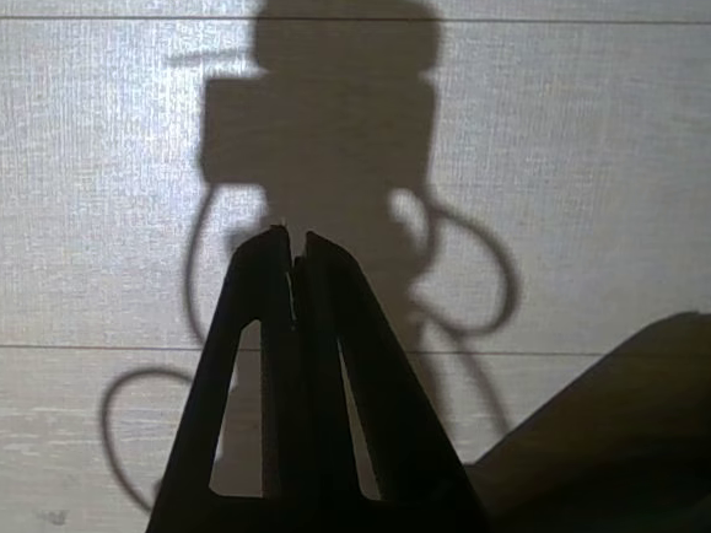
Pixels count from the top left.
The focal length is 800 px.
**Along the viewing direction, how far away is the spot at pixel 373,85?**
It's about 46.5cm away.

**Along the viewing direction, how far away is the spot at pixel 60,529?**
It's about 51.9cm away.

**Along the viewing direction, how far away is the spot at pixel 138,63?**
It's about 44.2cm away.

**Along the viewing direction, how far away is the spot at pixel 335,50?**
It's about 45.6cm away.

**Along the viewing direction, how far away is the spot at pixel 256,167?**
It's about 46.8cm away.

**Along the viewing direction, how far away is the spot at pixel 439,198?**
It's about 48.8cm away.

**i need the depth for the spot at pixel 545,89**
Roughly 47.8cm from the viewpoint.

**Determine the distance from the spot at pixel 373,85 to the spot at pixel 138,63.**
My estimate is 13.5cm.

